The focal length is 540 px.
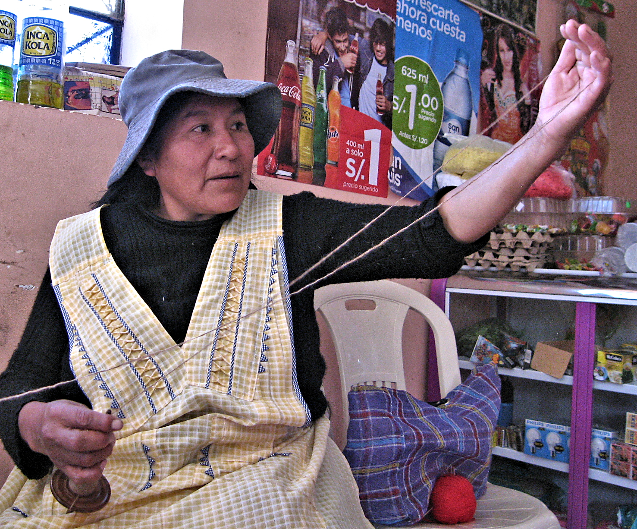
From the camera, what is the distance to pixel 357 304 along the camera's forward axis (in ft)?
5.29

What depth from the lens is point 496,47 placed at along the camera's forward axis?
2.03m

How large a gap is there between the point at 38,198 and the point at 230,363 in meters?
0.61

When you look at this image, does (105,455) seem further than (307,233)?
No

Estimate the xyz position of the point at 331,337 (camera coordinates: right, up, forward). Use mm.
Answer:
(36, -196, 1440)

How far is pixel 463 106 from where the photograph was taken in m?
1.94

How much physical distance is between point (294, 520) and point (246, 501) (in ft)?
0.22

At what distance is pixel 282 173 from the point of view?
1456 mm

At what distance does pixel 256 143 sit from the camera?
113 centimetres

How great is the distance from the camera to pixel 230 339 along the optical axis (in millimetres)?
856

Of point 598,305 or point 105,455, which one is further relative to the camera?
point 598,305

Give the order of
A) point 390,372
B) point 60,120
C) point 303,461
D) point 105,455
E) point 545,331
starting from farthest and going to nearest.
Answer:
point 545,331, point 390,372, point 60,120, point 303,461, point 105,455

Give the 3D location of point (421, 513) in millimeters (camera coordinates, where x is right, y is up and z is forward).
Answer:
(192, -464, 1001)

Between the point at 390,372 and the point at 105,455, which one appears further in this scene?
the point at 390,372

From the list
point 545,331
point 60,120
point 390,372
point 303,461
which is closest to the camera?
point 303,461

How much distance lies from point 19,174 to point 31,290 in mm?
243

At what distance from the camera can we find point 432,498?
1.05 m

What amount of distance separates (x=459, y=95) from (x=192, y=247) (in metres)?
1.35

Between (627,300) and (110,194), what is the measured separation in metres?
1.31

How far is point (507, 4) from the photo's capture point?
2062mm

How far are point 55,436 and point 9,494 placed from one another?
0.24 metres

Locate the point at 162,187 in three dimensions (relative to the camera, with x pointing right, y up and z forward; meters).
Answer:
(-0.29, 0.14, 1.00)

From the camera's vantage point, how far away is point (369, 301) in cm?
162
